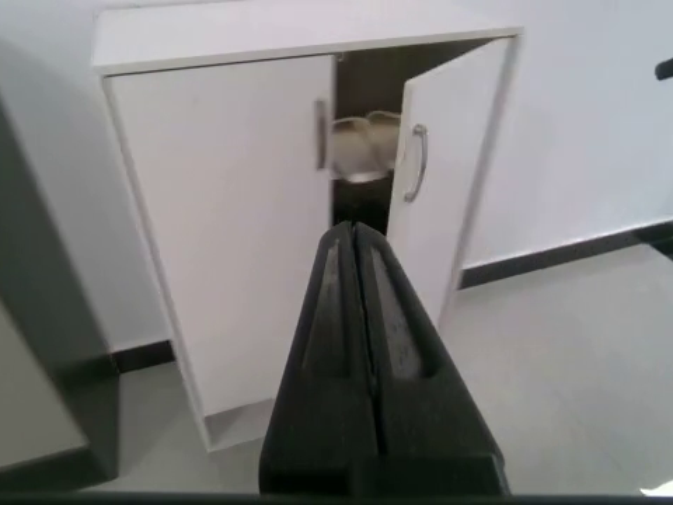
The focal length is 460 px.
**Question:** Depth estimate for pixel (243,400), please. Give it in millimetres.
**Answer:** 798 millimetres

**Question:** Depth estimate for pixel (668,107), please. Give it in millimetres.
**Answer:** 1106 millimetres

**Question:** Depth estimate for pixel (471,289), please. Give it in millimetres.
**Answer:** 1201 millimetres

